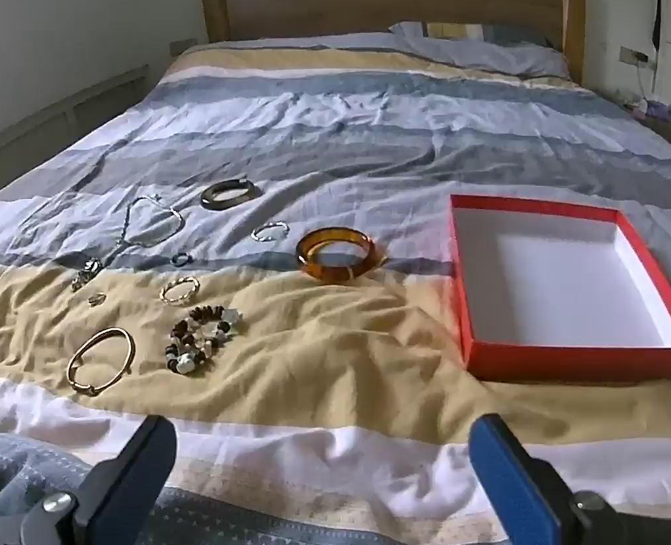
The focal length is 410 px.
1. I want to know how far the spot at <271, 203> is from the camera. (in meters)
approx. 0.48 m
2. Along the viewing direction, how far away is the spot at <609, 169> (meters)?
approx. 0.56 m
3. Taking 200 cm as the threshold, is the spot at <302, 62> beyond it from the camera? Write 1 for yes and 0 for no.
0
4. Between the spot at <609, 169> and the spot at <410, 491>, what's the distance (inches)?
approx. 25 in
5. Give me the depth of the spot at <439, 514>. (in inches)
approx. 7 in
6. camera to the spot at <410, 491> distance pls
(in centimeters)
approx. 20 cm
